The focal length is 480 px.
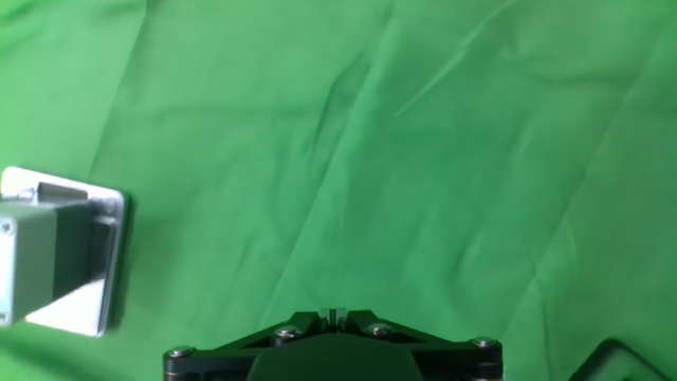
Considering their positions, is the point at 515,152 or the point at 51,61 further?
the point at 51,61

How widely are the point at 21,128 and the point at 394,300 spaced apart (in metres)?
0.338

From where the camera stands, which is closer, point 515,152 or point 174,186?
point 515,152

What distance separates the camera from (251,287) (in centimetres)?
39.8

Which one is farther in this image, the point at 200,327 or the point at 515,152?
the point at 200,327

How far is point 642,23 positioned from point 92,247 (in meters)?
0.453

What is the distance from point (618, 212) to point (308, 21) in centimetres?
27.4

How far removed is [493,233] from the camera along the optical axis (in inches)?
14.66

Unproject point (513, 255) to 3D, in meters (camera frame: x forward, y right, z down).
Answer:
(0.373, 0.134, 0.054)

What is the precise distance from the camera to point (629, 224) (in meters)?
0.361

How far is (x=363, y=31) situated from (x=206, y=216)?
7.62 inches

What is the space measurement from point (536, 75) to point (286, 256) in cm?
23.8

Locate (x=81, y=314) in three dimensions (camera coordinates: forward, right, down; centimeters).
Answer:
(40.4, -21.8, 10.8)

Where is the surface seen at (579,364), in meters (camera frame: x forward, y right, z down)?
(0.378, 0.187, 0.141)

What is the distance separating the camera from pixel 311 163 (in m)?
0.380

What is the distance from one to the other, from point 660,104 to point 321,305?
29.8 centimetres

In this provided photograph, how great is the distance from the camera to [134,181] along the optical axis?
1.298 ft

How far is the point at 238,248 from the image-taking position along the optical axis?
1.295 ft

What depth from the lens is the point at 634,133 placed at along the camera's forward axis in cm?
35.2

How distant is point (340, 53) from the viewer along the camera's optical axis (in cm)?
36.6

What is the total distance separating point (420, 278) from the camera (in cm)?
38.3
